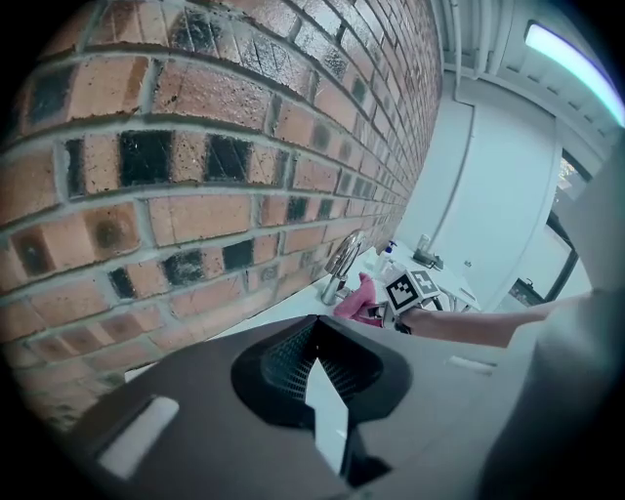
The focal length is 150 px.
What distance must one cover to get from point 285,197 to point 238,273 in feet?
0.43

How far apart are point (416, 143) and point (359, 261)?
0.73 metres

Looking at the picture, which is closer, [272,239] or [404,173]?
[272,239]

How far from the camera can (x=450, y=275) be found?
977mm

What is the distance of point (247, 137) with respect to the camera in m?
0.12

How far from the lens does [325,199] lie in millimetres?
277

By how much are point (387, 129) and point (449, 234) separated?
1350 millimetres

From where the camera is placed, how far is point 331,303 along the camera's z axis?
415mm

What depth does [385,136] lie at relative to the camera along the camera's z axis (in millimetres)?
324

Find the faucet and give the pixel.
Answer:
(345, 262)

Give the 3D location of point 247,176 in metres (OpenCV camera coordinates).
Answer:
(-0.074, -0.080, 0.146)

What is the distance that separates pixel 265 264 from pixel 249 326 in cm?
14.5

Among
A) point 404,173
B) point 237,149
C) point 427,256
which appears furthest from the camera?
point 427,256

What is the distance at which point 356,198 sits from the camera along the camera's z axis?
14.89 inches

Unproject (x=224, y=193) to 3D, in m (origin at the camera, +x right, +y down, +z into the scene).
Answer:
(-0.095, -0.057, 0.137)

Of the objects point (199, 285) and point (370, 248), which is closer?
point (199, 285)

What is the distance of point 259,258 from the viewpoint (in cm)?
22.2

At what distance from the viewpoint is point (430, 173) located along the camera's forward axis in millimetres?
1107
